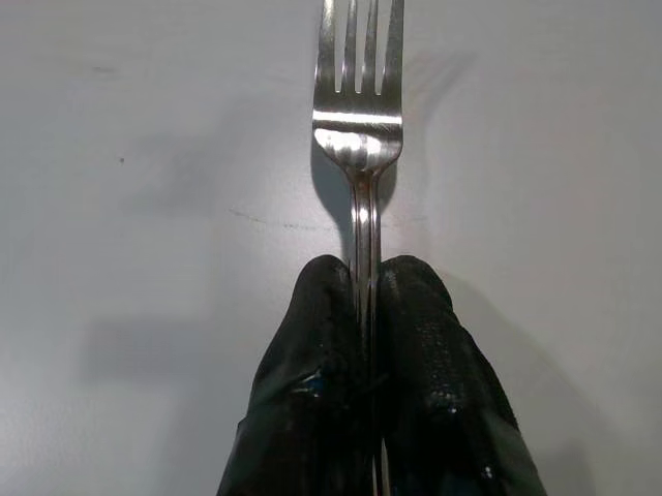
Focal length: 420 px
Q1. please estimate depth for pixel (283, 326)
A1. It's roughly 8.0 cm from the lens.

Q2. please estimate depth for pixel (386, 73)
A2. It's roughly 11.7 cm from the lens.

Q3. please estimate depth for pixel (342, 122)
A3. It's roughly 11.3 cm from the lens.

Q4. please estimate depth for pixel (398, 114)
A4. It's roughly 11.4 cm from the lens.

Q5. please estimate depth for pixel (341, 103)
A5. It's roughly 11.3 cm from the lens.

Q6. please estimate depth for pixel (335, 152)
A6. It's roughly 11.2 cm from the lens.

